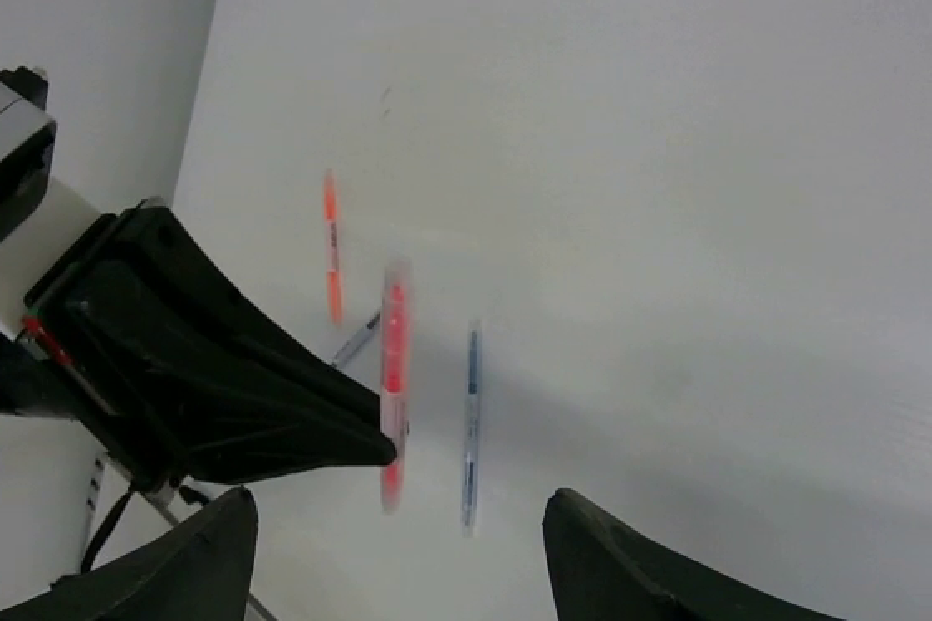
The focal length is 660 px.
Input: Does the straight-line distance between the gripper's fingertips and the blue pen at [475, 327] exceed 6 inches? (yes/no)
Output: yes
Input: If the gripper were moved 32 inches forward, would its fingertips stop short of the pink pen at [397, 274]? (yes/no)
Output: no
